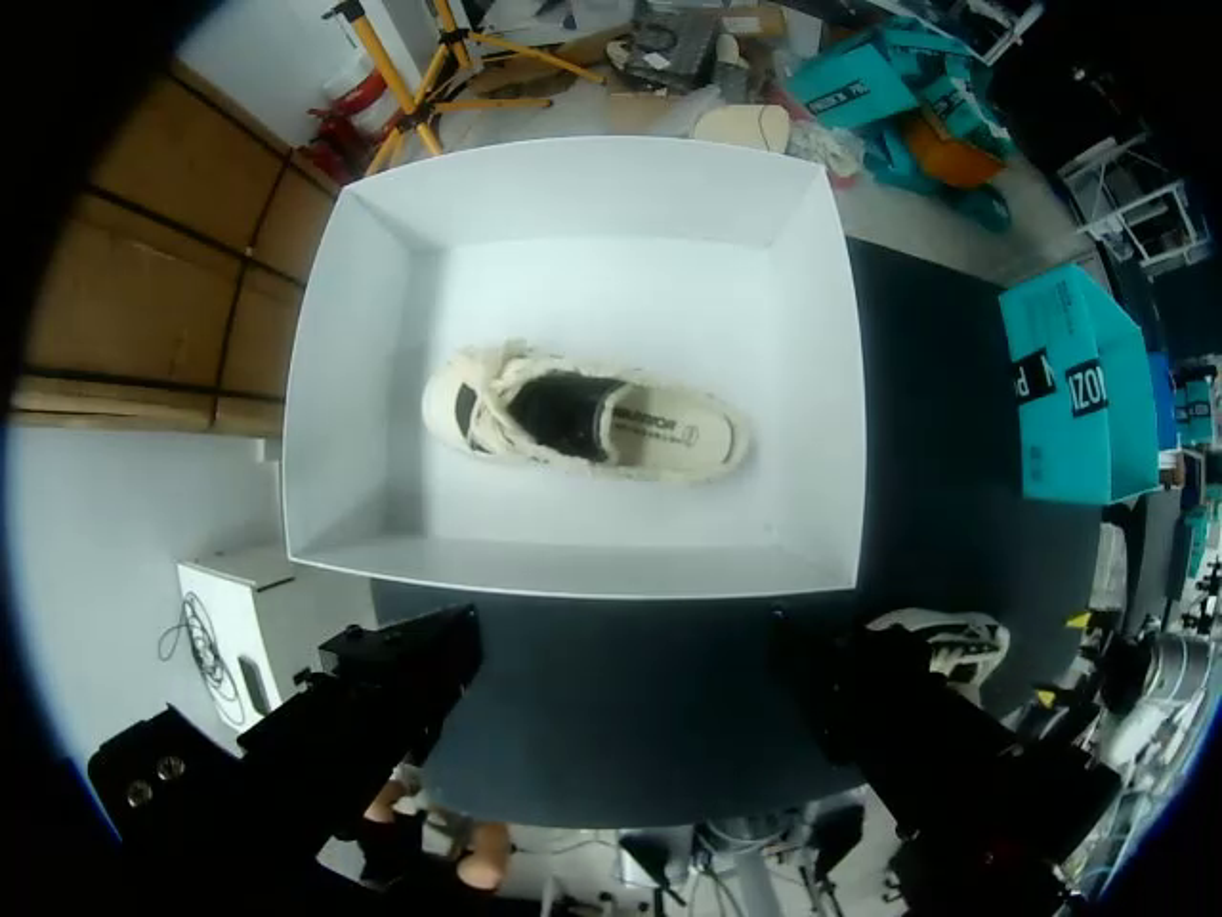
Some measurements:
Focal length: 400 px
Please check if the shoe near [510, 402]'s width goes beyond 100 millimetres. Reply YES or NO.
=> NO
Out of the shoe near [510, 402] and the white box near [680, 258], which one is the farther away?
=> the white box
